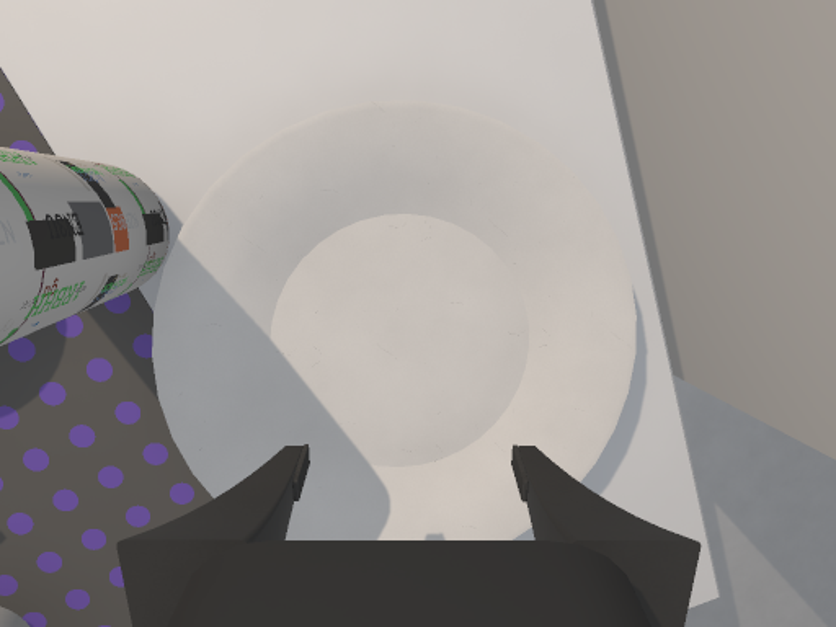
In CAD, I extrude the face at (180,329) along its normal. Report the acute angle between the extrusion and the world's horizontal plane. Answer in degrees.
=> 69
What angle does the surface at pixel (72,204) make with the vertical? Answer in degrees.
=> 0
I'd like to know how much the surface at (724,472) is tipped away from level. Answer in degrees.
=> 0
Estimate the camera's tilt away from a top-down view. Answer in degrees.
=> 13
